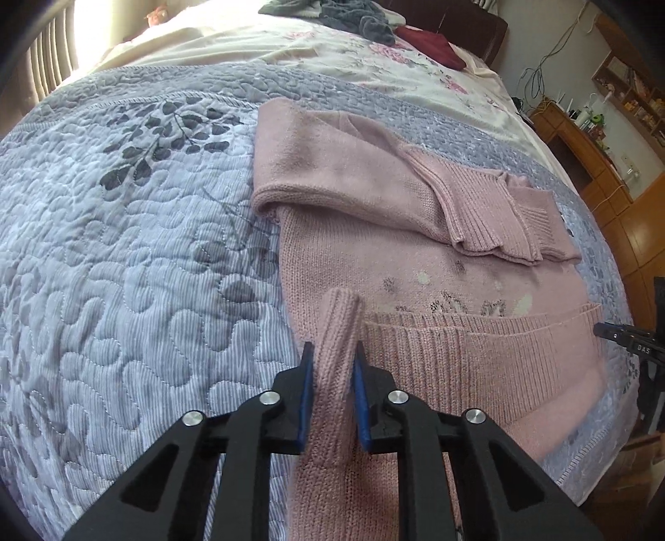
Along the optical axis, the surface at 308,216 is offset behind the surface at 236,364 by 4.9 cm.
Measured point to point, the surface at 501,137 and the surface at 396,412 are 69.4 cm apart.
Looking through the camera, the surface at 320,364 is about 10.8 cm away.
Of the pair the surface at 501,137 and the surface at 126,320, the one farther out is the surface at 501,137.
